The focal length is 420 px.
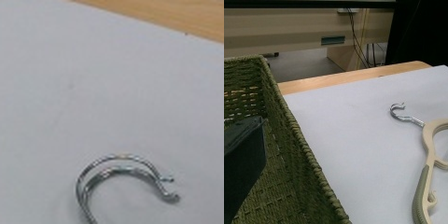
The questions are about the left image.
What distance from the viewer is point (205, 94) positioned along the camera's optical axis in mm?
300

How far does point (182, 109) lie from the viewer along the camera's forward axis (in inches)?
11.41

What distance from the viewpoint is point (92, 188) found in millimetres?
246

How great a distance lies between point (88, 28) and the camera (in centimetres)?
36.1

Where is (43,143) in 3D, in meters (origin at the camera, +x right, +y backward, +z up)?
(-0.044, -0.272, -0.020)

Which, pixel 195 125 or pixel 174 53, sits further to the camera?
pixel 174 53

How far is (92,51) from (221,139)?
125 millimetres

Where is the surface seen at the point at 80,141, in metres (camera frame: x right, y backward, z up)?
(-0.020, -0.272, -0.019)

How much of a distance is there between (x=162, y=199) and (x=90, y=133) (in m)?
0.07

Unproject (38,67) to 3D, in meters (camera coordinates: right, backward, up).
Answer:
(-0.057, -0.327, 0.034)

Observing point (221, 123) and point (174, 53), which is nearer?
point (221, 123)

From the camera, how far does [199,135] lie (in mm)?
273

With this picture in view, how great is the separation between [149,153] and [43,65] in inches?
4.60

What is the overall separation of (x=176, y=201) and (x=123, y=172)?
0.04 metres

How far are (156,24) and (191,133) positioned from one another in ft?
0.50

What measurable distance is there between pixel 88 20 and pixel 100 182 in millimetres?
169

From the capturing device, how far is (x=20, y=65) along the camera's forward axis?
1.082ft

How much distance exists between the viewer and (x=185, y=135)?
274 millimetres

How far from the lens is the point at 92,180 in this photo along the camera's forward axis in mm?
249

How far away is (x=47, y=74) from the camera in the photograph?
32.0cm
